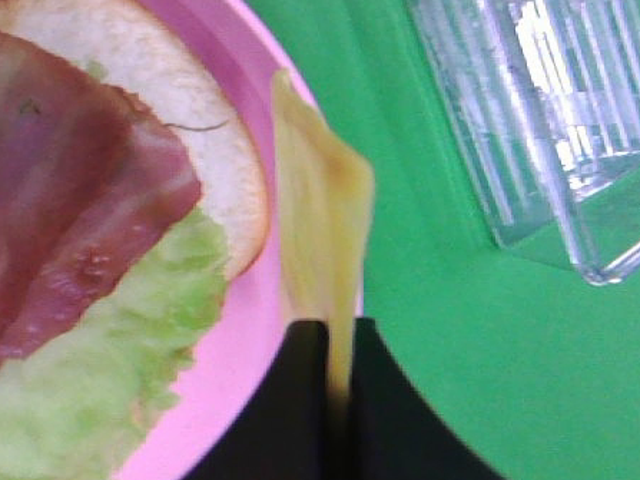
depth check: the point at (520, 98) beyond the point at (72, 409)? Yes
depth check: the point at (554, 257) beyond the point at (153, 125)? Yes
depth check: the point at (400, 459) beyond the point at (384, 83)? No
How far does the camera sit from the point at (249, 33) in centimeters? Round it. Approximately 19cm
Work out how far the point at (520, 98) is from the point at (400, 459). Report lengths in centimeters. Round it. Approximately 17cm
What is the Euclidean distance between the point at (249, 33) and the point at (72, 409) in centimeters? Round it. Approximately 11cm
